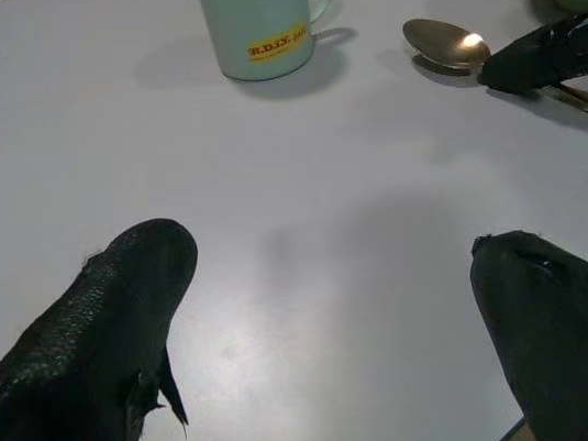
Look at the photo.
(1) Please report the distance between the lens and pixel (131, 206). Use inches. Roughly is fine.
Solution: Maybe 10 in.
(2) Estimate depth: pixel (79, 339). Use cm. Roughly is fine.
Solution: Depth: 6 cm.
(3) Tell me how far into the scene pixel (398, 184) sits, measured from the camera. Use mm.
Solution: Estimated at 242 mm.
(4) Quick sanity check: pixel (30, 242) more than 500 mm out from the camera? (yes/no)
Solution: no
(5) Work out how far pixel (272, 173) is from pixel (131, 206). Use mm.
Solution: It comes to 84 mm.
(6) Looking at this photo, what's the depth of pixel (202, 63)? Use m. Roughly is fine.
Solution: Estimated at 0.35 m.
